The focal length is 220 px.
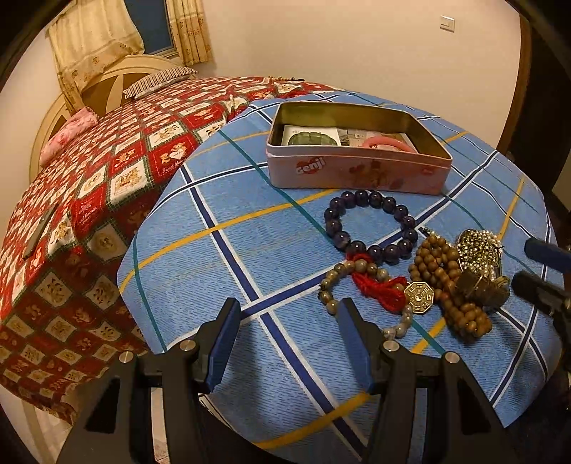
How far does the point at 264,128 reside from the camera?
29.7cm

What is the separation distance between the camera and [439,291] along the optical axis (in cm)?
12.3

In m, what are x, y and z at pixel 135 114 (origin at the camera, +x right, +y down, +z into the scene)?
(-0.690, -0.594, 0.679)

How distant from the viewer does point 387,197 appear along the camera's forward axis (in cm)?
18.4

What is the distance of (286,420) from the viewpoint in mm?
89

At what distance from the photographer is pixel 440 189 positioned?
0.193 m

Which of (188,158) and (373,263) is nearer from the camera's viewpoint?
(373,263)

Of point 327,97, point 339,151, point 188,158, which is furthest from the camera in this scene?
point 327,97

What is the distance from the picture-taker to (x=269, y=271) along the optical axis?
148 millimetres

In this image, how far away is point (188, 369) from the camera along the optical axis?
62mm

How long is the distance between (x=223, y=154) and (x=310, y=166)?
0.126 metres

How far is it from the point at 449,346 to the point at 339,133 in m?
0.293

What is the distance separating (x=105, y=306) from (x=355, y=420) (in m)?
0.520

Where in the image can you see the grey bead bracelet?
(332, 289)

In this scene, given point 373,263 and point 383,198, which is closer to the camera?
point 373,263

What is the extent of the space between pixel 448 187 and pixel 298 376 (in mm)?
258

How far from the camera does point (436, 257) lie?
13.3cm

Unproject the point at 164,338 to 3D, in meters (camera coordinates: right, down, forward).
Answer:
(-0.084, 0.063, 0.122)
